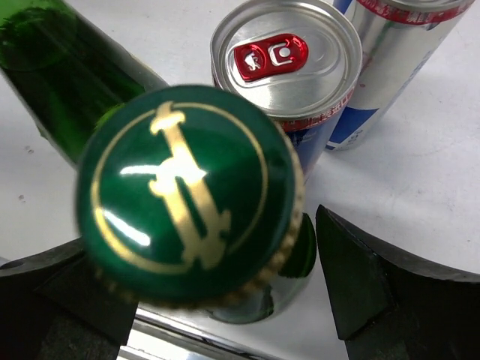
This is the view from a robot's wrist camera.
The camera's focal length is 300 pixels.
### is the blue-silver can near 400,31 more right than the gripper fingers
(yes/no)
yes

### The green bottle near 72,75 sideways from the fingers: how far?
left 5 cm

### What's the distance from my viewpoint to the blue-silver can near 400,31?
about 11 cm

